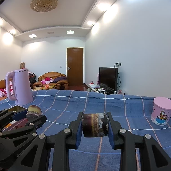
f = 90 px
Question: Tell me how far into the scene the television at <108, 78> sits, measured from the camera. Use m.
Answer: approx. 1.78 metres

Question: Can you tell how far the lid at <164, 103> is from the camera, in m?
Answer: approx. 0.20 metres

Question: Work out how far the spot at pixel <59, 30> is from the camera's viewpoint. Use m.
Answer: approx. 3.23 metres

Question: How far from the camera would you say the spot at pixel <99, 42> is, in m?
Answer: approx. 2.48 metres

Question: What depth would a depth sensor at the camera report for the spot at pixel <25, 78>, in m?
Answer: approx. 0.42 metres

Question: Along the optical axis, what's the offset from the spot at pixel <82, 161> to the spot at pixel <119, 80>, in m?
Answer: approx. 1.49 metres

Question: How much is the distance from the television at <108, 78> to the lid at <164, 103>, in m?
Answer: approx. 1.60 metres

